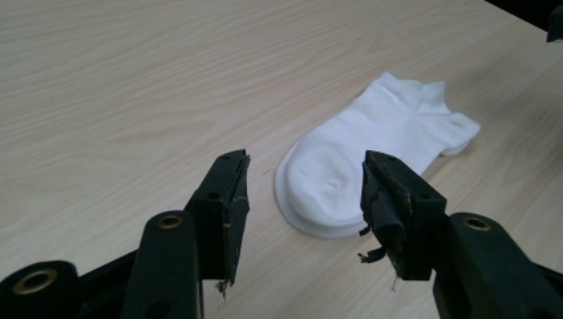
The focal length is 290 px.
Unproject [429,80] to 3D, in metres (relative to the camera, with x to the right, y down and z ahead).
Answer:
(0.155, -0.083, 0.300)

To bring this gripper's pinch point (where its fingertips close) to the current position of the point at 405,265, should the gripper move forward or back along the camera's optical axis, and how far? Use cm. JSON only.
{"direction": "back", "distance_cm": 3.8}

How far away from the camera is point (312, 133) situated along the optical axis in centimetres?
21.6

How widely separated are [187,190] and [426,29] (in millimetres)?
362

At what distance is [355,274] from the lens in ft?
0.549

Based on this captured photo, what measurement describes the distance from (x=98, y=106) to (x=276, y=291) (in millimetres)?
182

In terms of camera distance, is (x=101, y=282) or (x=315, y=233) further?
(x=315, y=233)

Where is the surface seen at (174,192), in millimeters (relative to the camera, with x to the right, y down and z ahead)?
(-67, 20, 181)

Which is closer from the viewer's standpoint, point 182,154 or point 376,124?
point 182,154

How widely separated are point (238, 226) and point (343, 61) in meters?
0.256

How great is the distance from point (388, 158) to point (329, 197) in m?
0.093

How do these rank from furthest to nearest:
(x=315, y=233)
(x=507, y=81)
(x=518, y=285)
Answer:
(x=507, y=81) → (x=315, y=233) → (x=518, y=285)

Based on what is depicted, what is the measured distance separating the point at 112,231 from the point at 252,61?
18.7 cm

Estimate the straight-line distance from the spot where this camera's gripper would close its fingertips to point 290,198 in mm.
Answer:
75

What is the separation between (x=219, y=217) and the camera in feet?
0.241

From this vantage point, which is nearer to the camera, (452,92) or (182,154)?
(182,154)

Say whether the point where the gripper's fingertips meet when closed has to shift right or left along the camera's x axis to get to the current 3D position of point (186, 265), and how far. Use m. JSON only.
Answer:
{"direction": "left", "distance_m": 0.028}

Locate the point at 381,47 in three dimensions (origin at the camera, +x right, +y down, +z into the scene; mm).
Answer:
(114, -128, 326)

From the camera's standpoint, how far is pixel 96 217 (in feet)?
0.539

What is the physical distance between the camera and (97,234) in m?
0.159

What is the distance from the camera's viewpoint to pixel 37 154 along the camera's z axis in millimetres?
182

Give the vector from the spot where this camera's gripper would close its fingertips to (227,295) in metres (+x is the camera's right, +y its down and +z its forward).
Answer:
(-0.038, 0.064, 0.037)

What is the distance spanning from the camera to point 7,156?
17.8cm

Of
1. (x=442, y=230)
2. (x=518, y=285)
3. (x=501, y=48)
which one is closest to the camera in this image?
(x=518, y=285)

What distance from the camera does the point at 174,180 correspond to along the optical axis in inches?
7.32

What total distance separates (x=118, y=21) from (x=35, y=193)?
0.191 metres

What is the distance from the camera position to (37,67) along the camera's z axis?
0.227 m
